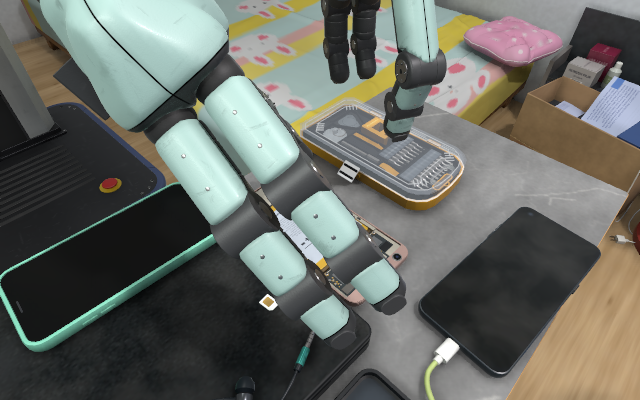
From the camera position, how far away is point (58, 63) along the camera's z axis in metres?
1.88

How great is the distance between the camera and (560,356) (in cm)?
92.7

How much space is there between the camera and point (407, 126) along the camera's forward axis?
1.142 feet

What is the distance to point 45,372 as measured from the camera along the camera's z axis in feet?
0.85

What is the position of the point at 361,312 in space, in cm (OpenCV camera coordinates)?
(3.2, 8.7, 31.5)

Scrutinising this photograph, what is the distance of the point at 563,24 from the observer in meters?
1.43

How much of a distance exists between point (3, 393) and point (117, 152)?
2.821 feet

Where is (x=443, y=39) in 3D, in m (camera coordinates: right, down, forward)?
(0.433, -0.563, 1.433)

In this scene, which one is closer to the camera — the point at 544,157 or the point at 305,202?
the point at 305,202

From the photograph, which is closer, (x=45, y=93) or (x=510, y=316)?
(x=510, y=316)

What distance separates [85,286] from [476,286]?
293mm

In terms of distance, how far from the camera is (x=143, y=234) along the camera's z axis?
0.33 meters

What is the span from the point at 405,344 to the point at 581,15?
5.042 feet

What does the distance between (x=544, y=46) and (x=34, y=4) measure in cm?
196.5

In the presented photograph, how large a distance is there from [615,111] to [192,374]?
4.326 feet

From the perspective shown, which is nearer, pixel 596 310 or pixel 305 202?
pixel 305 202

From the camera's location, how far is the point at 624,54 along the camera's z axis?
1.34m

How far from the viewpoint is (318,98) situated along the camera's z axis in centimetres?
116.5

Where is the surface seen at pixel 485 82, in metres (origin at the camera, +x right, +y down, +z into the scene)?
(0.502, -0.357, 1.240)

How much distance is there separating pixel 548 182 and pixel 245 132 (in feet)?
1.19

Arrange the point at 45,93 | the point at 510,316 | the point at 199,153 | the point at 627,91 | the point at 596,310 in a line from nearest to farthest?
the point at 199,153, the point at 510,316, the point at 596,310, the point at 627,91, the point at 45,93

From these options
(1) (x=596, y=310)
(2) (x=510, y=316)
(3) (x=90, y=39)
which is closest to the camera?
(3) (x=90, y=39)

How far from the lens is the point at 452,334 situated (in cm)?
29.3
